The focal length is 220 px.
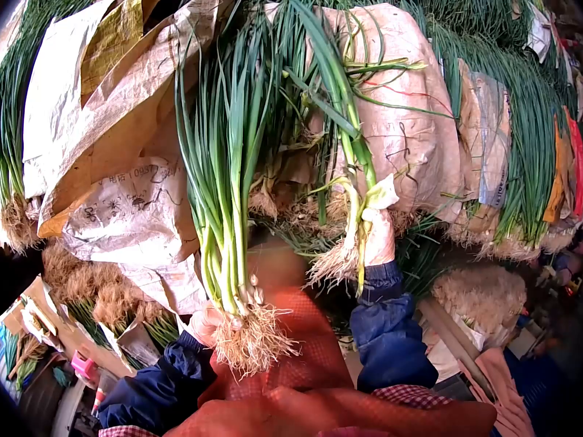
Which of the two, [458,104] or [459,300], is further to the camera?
[459,300]

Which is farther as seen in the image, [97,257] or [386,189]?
[97,257]

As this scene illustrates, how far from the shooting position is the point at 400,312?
28.9cm

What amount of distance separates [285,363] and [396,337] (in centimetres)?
20.3

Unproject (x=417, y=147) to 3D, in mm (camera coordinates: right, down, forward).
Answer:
(257, -141, 387)

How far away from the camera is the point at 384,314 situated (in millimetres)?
292

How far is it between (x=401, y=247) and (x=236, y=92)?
0.74 m

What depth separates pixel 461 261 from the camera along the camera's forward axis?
1332 mm

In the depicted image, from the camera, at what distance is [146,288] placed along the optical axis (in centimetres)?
101.0

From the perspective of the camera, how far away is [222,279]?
0.29 metres

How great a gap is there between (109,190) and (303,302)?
1.755 feet

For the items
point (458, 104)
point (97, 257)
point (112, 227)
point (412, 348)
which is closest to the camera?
point (412, 348)

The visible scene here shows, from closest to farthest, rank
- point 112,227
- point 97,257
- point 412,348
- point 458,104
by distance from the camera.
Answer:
point 412,348
point 112,227
point 458,104
point 97,257

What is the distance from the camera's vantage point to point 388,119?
0.39m

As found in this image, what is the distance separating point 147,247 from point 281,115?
3.456 ft

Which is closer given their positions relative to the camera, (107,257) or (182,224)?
(182,224)

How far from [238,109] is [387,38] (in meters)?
0.37

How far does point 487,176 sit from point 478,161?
0.193 feet

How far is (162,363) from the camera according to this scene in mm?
245

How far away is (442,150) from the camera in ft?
1.41

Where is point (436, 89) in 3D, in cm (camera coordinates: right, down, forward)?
(31.2, -27.2, 34.5)

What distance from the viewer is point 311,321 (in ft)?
1.59

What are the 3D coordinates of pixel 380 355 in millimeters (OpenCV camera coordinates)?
(134, 214, 277)
